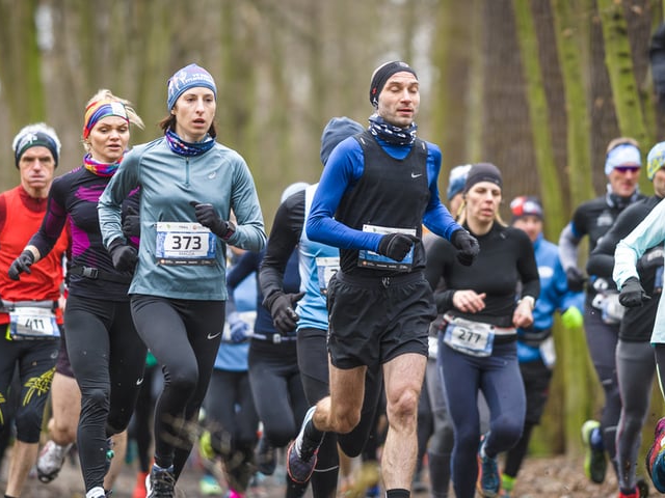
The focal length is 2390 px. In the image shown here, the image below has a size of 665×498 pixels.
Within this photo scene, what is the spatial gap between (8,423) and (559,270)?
19.2ft

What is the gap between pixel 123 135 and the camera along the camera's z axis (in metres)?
15.1

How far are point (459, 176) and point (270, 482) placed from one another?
27.5ft

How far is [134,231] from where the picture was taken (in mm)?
14355

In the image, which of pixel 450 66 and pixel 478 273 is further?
pixel 450 66

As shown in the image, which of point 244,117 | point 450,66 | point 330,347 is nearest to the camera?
point 330,347

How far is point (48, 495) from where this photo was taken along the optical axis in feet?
65.8

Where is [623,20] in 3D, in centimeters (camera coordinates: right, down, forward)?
(234, -184, 1923)

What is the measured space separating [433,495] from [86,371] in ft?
12.1

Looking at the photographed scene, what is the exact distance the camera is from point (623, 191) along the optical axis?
61.8 feet

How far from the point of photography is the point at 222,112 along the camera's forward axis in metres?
48.1

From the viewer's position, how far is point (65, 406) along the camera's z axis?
16.2 m

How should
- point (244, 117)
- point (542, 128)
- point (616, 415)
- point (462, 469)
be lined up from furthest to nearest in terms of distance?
point (244, 117) → point (542, 128) → point (616, 415) → point (462, 469)

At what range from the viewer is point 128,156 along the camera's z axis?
45.6 ft

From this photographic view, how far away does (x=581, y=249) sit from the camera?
27.2 metres

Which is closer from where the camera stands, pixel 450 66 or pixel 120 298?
pixel 120 298

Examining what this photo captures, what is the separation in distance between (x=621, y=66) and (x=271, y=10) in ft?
85.9

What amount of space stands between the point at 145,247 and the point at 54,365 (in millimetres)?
2919

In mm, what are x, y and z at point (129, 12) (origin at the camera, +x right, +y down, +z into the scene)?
(-3718, -4326, 43800)

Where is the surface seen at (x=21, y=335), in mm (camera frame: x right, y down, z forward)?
(-2108, 588, 16212)

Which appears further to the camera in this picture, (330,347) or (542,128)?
(542,128)

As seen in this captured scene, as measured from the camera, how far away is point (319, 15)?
53468mm

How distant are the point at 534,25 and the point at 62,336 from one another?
1043 cm
